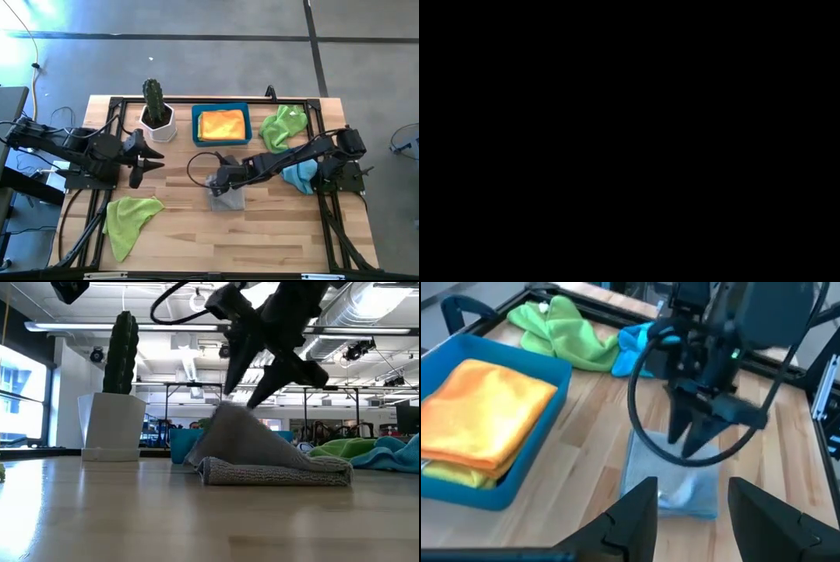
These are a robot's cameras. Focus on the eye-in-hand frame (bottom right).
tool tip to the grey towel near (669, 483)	32.6 centimetres.
